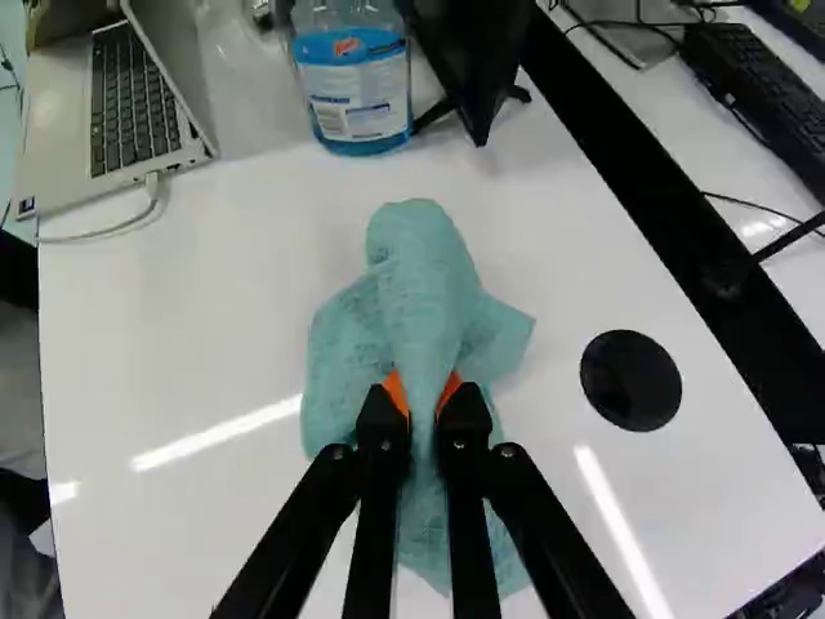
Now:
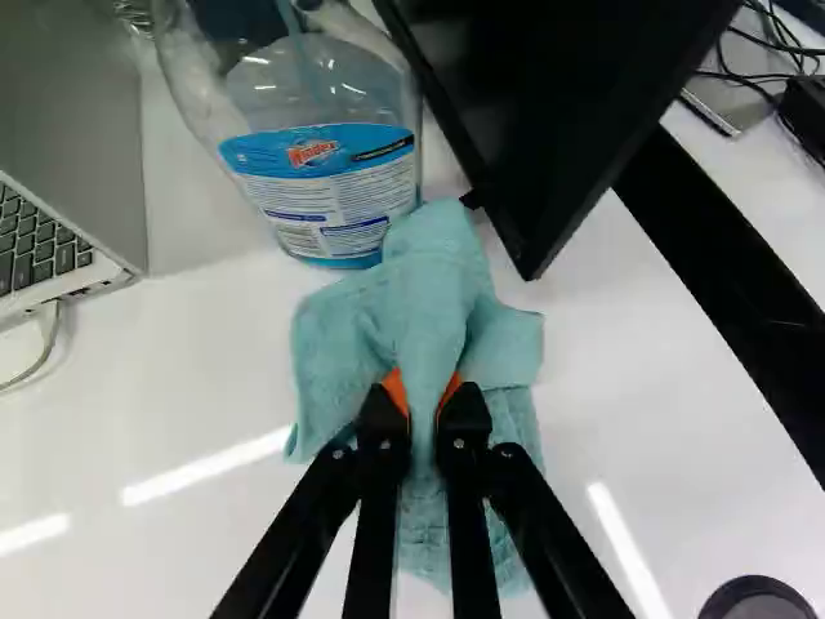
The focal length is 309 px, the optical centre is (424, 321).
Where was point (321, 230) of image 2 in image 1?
[346, 111]
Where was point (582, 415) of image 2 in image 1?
[516, 239]
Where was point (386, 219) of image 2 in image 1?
[388, 107]
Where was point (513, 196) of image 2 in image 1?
[467, 84]
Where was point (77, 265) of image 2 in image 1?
[171, 150]
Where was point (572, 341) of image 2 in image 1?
[513, 197]
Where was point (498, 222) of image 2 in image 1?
[460, 109]
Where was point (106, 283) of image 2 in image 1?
[192, 161]
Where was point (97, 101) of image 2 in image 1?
[181, 35]
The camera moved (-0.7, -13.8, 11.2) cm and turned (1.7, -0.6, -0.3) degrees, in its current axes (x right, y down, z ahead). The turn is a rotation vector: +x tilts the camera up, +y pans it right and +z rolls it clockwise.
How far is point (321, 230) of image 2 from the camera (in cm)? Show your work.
Match in image 1: (346, 111)
Lens distortion: small
Without the rotation = (346, 111) rotated by (-1.7, 0.6, 0.3) degrees = (352, 124)
Disparity in y = 124 - 230 = -106 px
Pixels from centre = 124 - 321 = -197 px
Depth = (focal length * move down - pixels from centre * move ahead) / disparity = (309 * (-13.8) - (-197) * 11.2) / (-106) = (-4264.2 - (-2206.4)) / (-106) = -2057.8 / (-106) = 19.4 cm
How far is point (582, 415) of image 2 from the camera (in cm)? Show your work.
Match in image 1: (516, 239)
Lens distortion: small
Without the rotation = (516, 239) rotated by (-1.7, 0.6, 0.3) degrees = (519, 249)
Disparity in y = 249 - 415 = -166 px
Pixels from centre = 249 - 321 = -72 px
Depth = (focal length * move down - pixels from centre * move ahead) / disparity = (309 * (-13.8) - (-72) * 11.2) / (-166) = (-4264.2 - (-806.4)) / (-166) = -3457.8 / (-166) = 20.8 cm
